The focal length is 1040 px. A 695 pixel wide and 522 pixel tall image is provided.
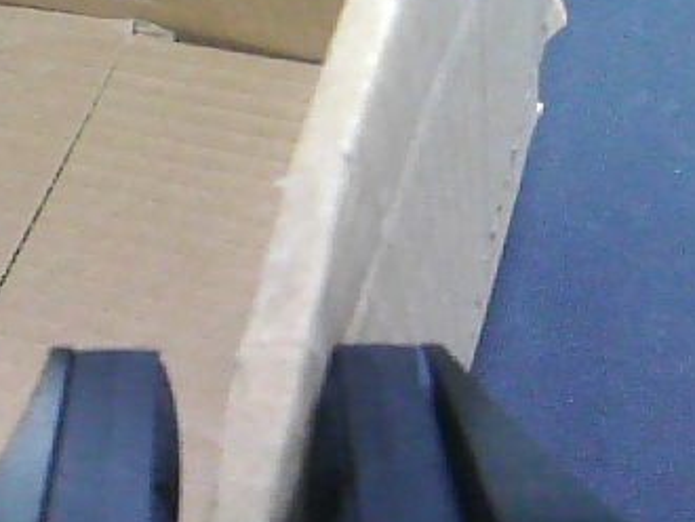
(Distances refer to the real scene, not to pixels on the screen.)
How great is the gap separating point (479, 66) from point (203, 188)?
18.3 centimetres

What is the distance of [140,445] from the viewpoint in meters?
0.089

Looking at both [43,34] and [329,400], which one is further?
[43,34]

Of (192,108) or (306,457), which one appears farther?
(192,108)

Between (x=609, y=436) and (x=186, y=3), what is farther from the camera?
(x=609, y=436)

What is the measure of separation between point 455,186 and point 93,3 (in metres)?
0.249

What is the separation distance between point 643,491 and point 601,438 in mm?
26

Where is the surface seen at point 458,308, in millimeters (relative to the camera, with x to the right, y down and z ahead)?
(28, 12, 274)

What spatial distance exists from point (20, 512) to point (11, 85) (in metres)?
0.329

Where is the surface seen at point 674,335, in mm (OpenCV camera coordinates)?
(153, 34, 525)

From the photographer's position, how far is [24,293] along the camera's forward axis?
1.073ft

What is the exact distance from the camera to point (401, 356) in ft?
0.340

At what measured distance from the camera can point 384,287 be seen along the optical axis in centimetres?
12.8

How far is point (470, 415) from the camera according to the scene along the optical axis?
0.097 m

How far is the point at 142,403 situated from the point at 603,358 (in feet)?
1.445

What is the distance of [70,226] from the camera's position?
0.337m

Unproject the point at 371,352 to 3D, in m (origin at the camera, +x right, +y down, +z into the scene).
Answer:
(0.002, 0.009, 0.104)

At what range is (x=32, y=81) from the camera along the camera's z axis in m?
0.381

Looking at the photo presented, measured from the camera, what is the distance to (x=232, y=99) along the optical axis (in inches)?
13.99

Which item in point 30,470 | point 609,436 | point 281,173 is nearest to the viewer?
point 30,470

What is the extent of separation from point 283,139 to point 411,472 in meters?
0.263

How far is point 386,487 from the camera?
0.292 feet

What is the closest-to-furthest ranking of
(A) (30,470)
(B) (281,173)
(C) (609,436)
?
(A) (30,470) → (B) (281,173) → (C) (609,436)
